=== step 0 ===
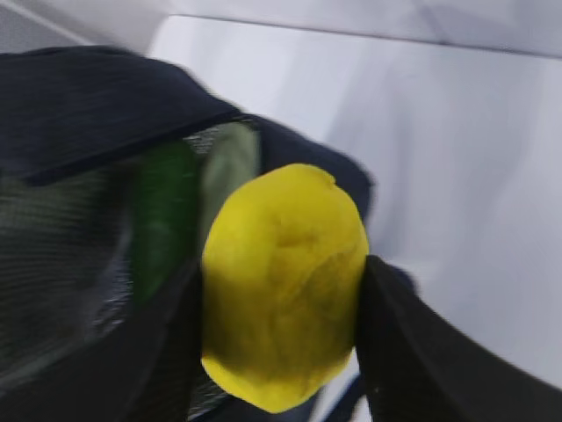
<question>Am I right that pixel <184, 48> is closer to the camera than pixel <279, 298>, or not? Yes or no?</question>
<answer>no</answer>
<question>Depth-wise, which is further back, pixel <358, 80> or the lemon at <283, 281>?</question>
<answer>Pixel <358, 80> is further.</answer>
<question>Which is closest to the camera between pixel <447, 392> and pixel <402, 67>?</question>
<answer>The closer one is pixel <447, 392>.</answer>
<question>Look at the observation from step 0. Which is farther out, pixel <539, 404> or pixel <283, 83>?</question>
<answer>It's pixel <283, 83>.</answer>
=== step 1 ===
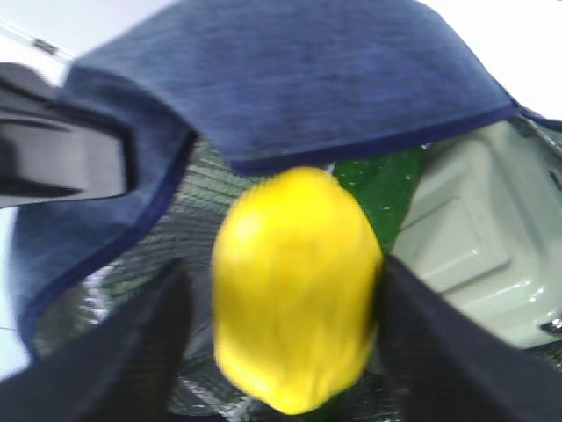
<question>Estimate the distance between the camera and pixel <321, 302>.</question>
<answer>Looks like 10.5 cm.</answer>
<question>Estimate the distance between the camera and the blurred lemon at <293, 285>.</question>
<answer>I'd estimate 10.3 cm.</answer>
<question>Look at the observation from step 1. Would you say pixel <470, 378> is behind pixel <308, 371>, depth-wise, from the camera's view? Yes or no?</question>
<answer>no</answer>
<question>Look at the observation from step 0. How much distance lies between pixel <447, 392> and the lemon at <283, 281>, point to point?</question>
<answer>It's about 4.8 cm.</answer>
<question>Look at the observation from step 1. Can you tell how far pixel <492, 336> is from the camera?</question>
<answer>8.1 cm.</answer>
